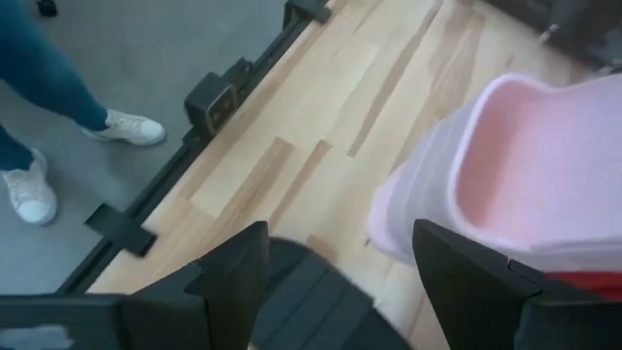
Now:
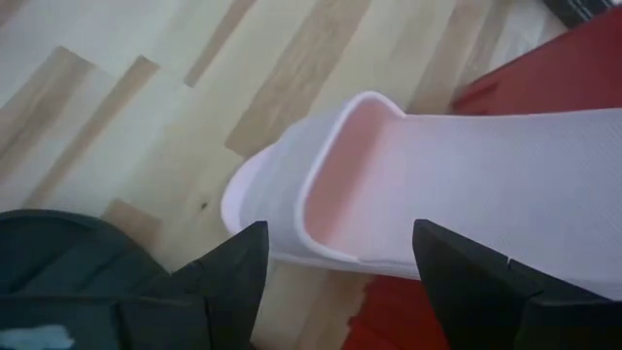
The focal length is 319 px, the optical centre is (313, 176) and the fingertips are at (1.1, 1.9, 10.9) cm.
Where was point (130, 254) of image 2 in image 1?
[330, 272]
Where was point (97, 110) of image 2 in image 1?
[298, 175]
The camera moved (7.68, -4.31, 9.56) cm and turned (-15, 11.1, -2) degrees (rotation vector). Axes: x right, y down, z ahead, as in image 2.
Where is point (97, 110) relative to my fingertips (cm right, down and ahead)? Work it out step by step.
Same point in image 1: (298, 175)
Lens distortion: small
With the camera's turn undone = (298, 175) rotated by (15, -11.1, 2) degrees = (234, 86)
Shift in x = 234 - 97 = 137 px
Pixels from centre = 234 - 313 = -79 px
Depth = (focal length * move right - pixels from centre * move ahead) / shift = (319 * 7.68 - (-79) * 9.56) / 137 = (2449.92 - (-755.24)) / 137 = 3205.16 / 137 = 23.4 cm
Right of the camera: about -16.1 cm
Down from the camera: about -4.9 cm
Offset = (right, down, depth) - fingertips = (-16.1, -4.9, 23.4) - (1.1, 1.9, 10.9) = (-17.2, -6.8, 12.5) cm
Between the fingers? no
